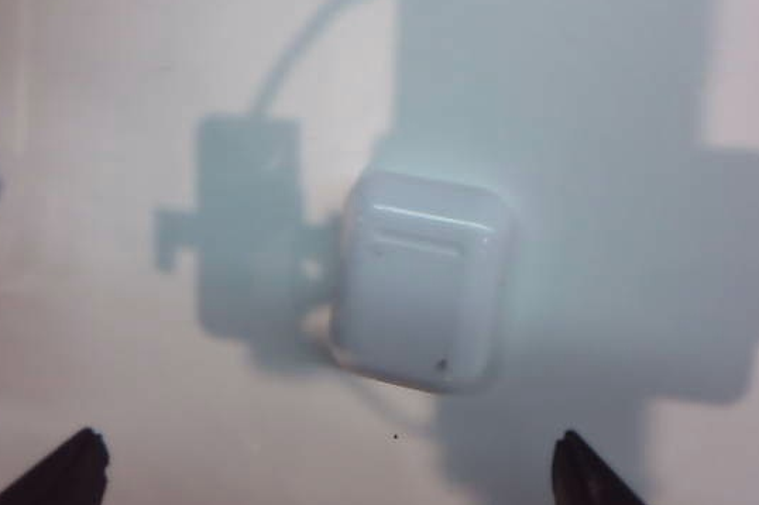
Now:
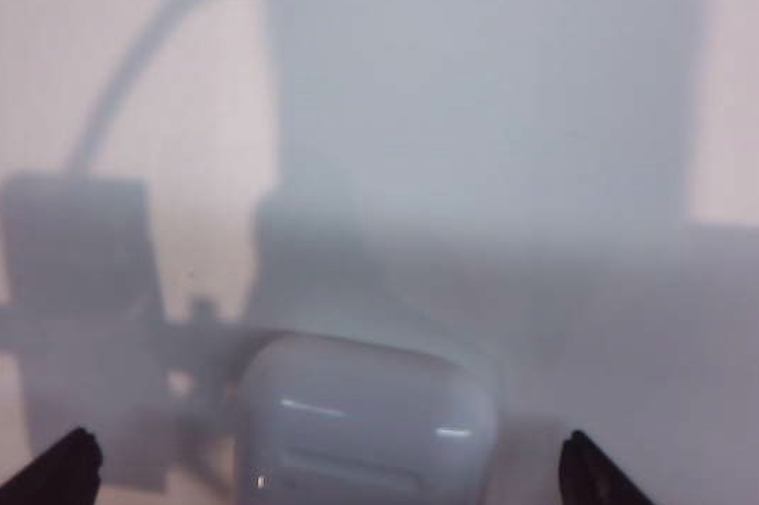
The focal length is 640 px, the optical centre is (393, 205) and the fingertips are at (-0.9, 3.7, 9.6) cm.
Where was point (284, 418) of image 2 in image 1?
[377, 214]
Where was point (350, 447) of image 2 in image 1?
[419, 228]
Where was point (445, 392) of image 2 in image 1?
[481, 206]
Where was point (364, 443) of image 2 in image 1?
[428, 225]
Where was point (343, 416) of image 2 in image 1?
[415, 214]
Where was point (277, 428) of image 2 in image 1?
[372, 220]
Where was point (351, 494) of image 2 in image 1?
[418, 259]
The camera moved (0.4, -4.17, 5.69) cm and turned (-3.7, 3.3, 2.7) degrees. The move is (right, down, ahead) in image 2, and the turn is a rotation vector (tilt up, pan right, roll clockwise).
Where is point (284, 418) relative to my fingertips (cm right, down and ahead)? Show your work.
In image 1: (377, 214)
Lens distortion: small
Without the rotation = (377, 214) rotated by (3.7, -3.3, -2.7) degrees = (339, 174)
Parallax in y = 174 − 418 = -244 px
Pixels from centre = 174 − 205 = -31 px
Depth = (focal length × move down − pixels from centre × move ahead) / parallax = (640 × (-4.17) − (-31) × 5.69) / (-244) = (-2668.8 − (-176.39)) / (-244) = -2492.41 / (-244) = 10.2 cm
Right of the camera = (x − centre x) × depth / focal length = (284 − 393) × 10.2 / 640 = -1.7 cm
Down from the camera = (y − centre y) × depth / focal length = (418 − 205) × 10.2 / 640 = 3.4 cm
From the fingertips = (right, down, depth) − fingertips = (-1.7, 3.4, 10.2) − (-0.9, 3.7, 9.6) = (-0.8, -0.3, 0.6) cm
Would closing now pinch that exact spot? maybe
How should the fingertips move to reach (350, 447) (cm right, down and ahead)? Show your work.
In image 1: (419, 228)
Lens distortion: small
Without the rotation = (419, 228) rotated by (3.7, -3.3, -2.7) degrees = (382, 186)
Parallax in y = 186 − 447 = -261 px
Pixels from centre = 186 − 205 = -19 px
Depth = (focal length × move down − pixels from centre × move ahead) / parallax = (640 × (-4.17) − (-19) × 5.69) / (-261) = (-2668.8 − (-108.11)) / (-261) = -2560.69 / (-261) = 9.8 cm
Right of the camera = (x − centre x) × depth / focal length = (350 − 393) × 9.8 / 640 = -0.7 cm
Down from the camera = (y − centre y) × depth / focal length = (447 − 205) × 9.8 / 640 = 3.7 cm
From the fingertips = (right, down, depth) − fingertips = (-0.7, 3.7, 9.8) − (-0.9, 3.7, 9.6) = (0.2, 0.0, 0.2) cm
Would closing now pinch that exact spot? yes
